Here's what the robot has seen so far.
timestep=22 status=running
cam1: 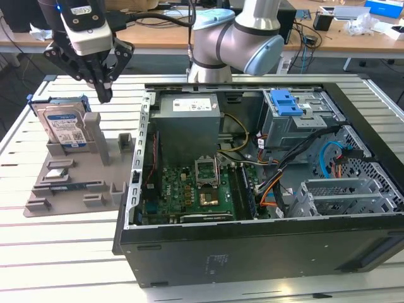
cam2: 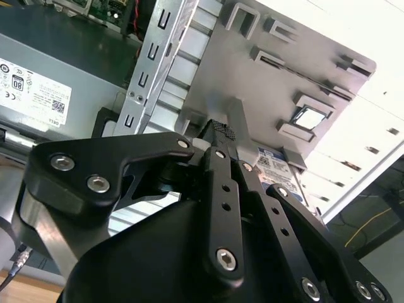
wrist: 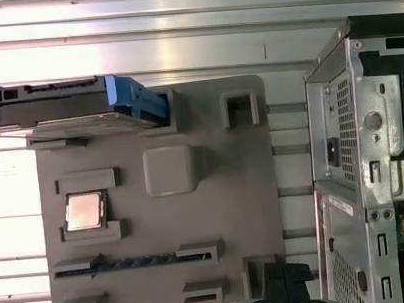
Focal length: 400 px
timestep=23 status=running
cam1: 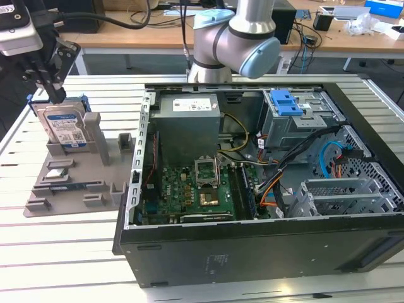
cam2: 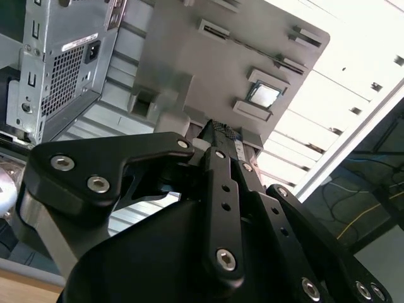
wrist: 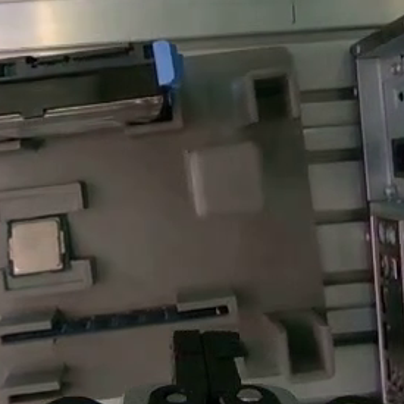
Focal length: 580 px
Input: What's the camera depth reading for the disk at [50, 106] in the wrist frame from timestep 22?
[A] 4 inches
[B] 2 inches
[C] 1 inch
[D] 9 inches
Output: D
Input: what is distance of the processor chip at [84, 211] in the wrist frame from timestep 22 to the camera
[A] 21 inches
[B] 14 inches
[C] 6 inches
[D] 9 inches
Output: B
